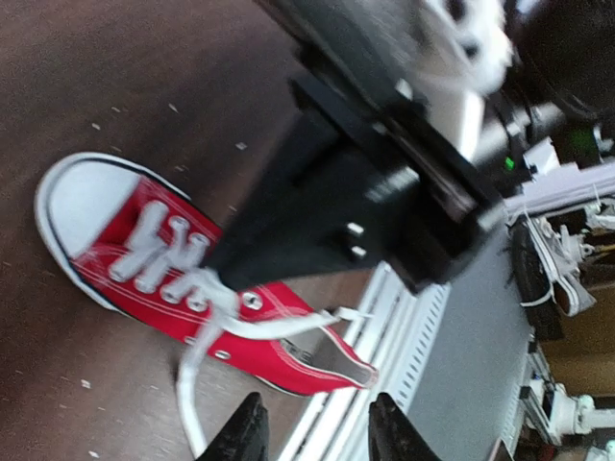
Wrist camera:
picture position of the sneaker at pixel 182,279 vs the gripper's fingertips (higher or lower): Higher.
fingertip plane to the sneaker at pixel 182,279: 3.4 inches.
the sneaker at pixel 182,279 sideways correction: Left by 3.1 inches.
